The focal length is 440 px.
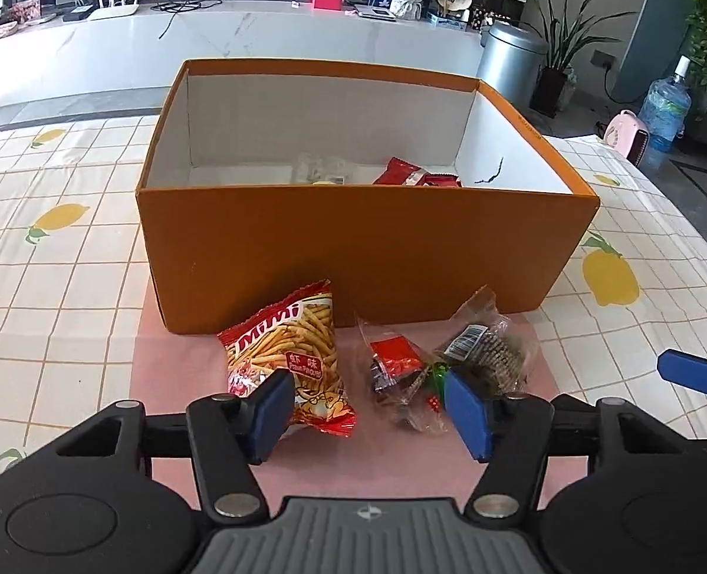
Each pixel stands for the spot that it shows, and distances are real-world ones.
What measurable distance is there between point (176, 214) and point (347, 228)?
92 mm

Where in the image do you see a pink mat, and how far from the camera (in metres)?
(178, 350), 0.269 metres

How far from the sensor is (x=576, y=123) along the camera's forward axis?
73.60 inches

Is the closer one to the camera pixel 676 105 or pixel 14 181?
pixel 14 181

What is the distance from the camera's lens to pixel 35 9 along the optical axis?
121.3 cm

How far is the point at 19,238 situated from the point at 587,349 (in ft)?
1.640

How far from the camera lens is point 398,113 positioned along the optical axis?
0.412m

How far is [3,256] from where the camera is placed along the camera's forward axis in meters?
0.293

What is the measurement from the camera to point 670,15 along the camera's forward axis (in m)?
1.647

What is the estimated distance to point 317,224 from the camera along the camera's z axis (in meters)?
0.233

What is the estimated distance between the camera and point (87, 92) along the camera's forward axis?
138.1 centimetres

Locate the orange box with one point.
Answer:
(367, 256)

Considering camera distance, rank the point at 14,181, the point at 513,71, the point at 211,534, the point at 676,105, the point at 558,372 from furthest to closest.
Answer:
the point at 676,105, the point at 513,71, the point at 14,181, the point at 558,372, the point at 211,534

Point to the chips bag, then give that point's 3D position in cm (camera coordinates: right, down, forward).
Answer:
(286,353), at (-3.4, 3.4, 21.8)

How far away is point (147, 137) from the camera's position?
17.52 inches

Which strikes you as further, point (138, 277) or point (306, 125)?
point (306, 125)

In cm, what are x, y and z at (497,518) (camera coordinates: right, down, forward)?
(2.1, 3.5, 5.8)

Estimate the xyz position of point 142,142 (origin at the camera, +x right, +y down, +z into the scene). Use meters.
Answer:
(-0.239, -0.161, 0.437)

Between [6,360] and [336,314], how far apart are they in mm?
241

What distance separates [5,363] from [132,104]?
1.433 metres
